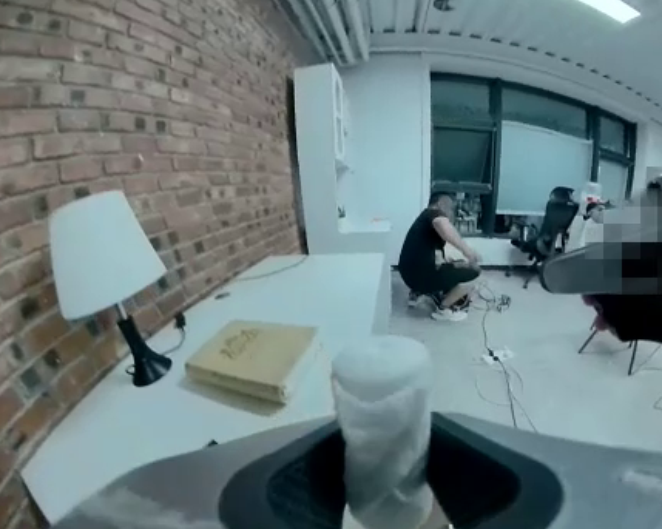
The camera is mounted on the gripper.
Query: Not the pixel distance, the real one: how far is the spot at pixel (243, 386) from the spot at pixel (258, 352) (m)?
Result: ~0.07m.
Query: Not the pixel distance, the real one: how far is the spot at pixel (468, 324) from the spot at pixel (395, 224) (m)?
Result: ~1.43m.
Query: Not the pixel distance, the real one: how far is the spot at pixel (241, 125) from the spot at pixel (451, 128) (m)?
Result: ~2.51m.
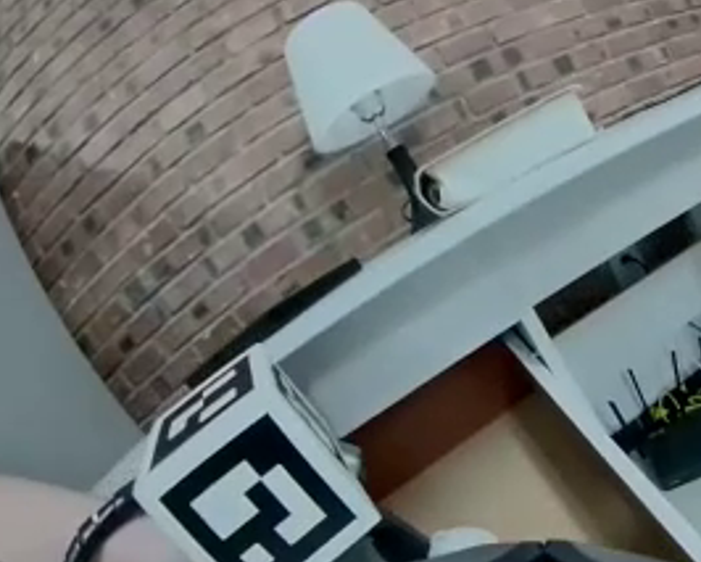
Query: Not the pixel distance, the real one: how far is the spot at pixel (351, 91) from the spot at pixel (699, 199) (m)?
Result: ~0.46m.
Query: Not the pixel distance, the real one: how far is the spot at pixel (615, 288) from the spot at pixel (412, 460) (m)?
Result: ~0.66m.
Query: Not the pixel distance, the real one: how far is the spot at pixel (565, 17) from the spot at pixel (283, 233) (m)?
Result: ~0.75m.
